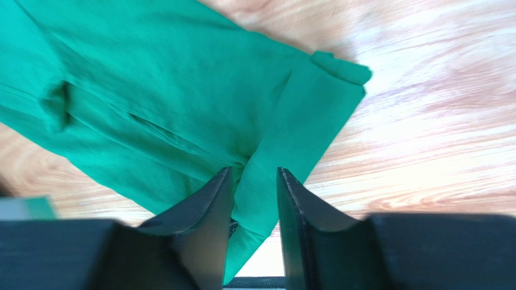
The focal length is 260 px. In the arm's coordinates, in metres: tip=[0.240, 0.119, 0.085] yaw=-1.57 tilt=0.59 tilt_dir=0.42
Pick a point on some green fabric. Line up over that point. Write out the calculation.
Green fabric: at (158, 94)
Going straight down, the gripper lands at: (274, 141)
Error right in the picture ~ -0.103 m
Error up in the picture ~ 0.034 m
Picture right, in the arm's axes = (cos(yaw), sin(yaw)) = (cos(-1.57), sin(-1.57)) = (0.001, -1.000)
Picture up, in the arm's axes = (-sin(yaw), cos(yaw)) = (1.000, 0.001)
Move = error right * picture right + error up * picture up = -0.103 * (0.001, -1.000) + 0.034 * (1.000, 0.001) = (0.034, 0.103) m
Target = tip + move = (0.240, 0.119) + (0.034, 0.103) = (0.274, 0.222) m
Length of the move = sqrt(0.034**2 + 0.103**2) = 0.108 m
Already lined up (within 0.02 m)? 0.108 >= 0.02, so no
